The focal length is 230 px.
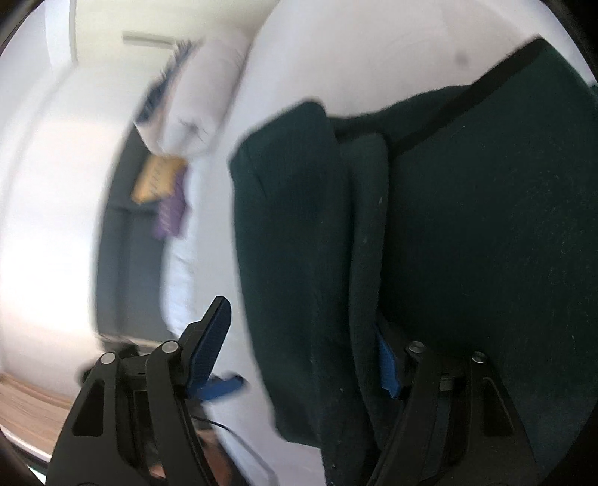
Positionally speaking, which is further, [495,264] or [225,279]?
[225,279]

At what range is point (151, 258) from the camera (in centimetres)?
153.5

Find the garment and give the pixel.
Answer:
[467, 242]

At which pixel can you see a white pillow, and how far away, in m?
(202, 97), 0.770 m

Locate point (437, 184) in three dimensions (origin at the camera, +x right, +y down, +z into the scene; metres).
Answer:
(0.062, -0.029, 0.087)

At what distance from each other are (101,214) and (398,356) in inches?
82.66

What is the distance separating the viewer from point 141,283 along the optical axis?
4.921 feet

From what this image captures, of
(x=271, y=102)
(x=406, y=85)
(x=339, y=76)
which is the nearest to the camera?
(x=406, y=85)

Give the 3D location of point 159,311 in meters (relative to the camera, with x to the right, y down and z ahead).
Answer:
(-1.058, 0.475, 1.526)

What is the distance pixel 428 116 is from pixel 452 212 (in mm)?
50

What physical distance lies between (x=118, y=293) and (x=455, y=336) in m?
2.01

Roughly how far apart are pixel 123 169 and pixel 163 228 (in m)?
0.89

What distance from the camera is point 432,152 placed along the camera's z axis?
0.09 metres

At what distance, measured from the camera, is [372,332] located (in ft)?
0.29

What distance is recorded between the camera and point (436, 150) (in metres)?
0.09

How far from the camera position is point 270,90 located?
0.962ft

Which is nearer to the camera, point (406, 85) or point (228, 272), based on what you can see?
point (406, 85)

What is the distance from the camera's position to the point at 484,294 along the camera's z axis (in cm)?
7.0

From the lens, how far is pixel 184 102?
0.75m

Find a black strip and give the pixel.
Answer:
(486,89)
